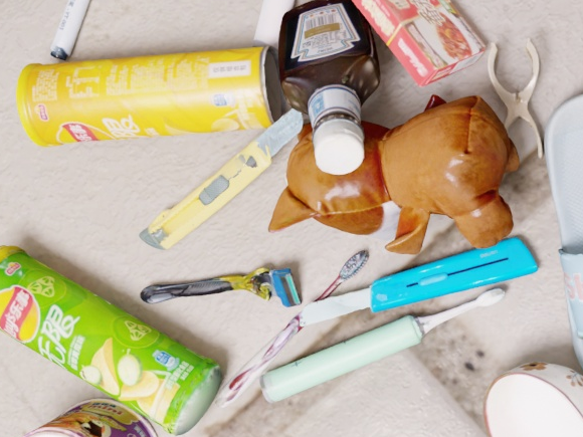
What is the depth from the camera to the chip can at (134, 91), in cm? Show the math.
Edge pixels: (17, 106), (280, 85)
Actual size parallel to the image plane: about 22.4 cm
Size in pixels = sqrt((280 - 17)^2 + (106 - 85)^2) = 264 px
Focal length: about 920 px
Distance = focal length * actual size / size in pixels = 920 * 22.4 / 264 = 78.1 cm
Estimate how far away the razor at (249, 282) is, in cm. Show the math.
Edge pixels: (141, 290), (300, 293)
Actual size parallel to the image plane: about 13.8 cm
Size in pixels = sqrt((300 - 141)^2 + (293 - 290)^2) = 159 px
Distance = focal length * actual size / size in pixels = 920 * 13.8 / 159 = 79.8 cm
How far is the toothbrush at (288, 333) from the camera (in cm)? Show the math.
Edge pixels: (367, 250), (219, 404)
Actual size parallel to the image plane: about 18.5 cm
Size in pixels = sqrt((367 - 219)^2 + (404 - 250)^2) = 214 px
Distance = focal length * actual size / size in pixels = 920 * 18.5 / 214 = 79.5 cm
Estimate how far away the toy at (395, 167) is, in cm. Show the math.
Edge pixels: (282, 191), (517, 167)
Actual size parallel to the image plane: about 19.0 cm
Size in pixels = sqrt((517 - 282)^2 + (191 - 167)^2) = 236 px
Distance = focal length * actual size / size in pixels = 920 * 19.0 / 236 = 74.1 cm
